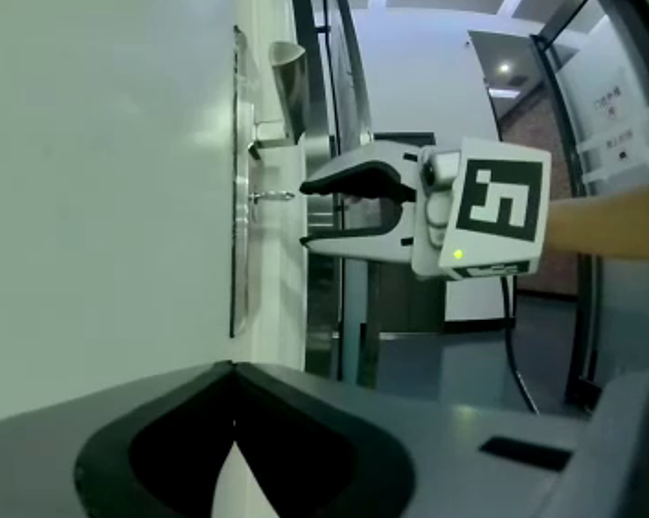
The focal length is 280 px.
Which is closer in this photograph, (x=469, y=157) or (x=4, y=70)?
(x=4, y=70)

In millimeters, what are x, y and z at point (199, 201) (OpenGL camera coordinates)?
(-82, 38, -168)

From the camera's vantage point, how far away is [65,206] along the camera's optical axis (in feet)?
0.200

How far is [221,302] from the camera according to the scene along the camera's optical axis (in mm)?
216

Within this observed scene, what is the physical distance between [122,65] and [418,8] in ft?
16.920

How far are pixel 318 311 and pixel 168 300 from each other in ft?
1.687

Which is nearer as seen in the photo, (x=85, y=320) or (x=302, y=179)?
(x=85, y=320)

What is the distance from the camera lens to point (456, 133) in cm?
338.8

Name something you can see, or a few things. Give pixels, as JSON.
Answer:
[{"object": "key", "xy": [278, 195]}]

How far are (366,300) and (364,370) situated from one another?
0.178 m

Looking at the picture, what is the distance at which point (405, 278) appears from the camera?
3369mm

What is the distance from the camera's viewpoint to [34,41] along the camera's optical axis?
0.035 meters

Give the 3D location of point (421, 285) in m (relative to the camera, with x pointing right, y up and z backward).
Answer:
(1.136, -0.316, -3.380)

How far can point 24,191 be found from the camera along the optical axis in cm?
4.5

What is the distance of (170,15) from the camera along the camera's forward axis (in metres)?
0.109

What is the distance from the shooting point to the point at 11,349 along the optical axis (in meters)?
0.043

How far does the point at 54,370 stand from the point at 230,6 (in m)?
0.352

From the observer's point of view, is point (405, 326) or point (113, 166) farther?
point (405, 326)
